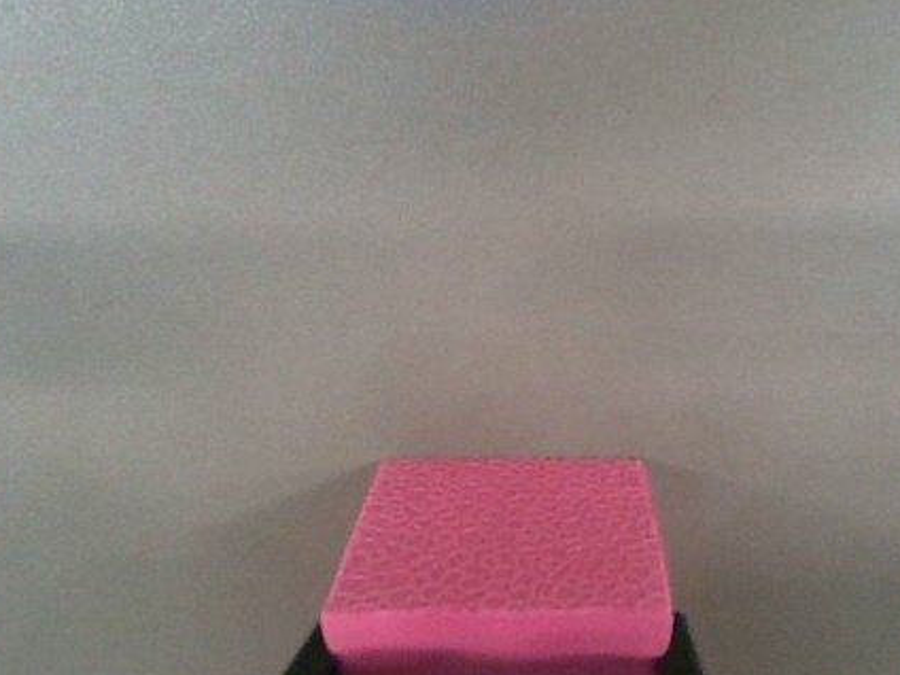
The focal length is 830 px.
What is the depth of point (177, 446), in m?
0.179
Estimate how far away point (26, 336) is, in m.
0.171
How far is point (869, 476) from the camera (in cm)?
18.6
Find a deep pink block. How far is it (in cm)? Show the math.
Position in the image: (499, 606)
Opposite edges: (342, 662), (652, 662)
Apparent size = 652 - 342 = 310 px
Real size ≈ 5.0 cm
Depth = focal length * real size / apparent size = 830 * 5.0 / 310 = 13.4 cm
